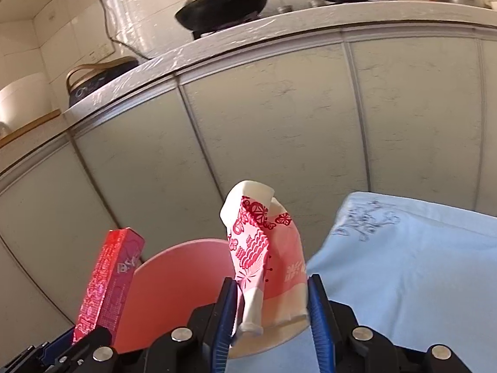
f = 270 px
The physical width of the pink-and-white wrapper seen at [264, 239] comes out to 3.4 cm.
The depth of the pink-and-white wrapper seen at [264, 239] is 11.9 cm.
From the lens, the blue flowered cloth seen at [445, 270] is about 23.5 cm away.
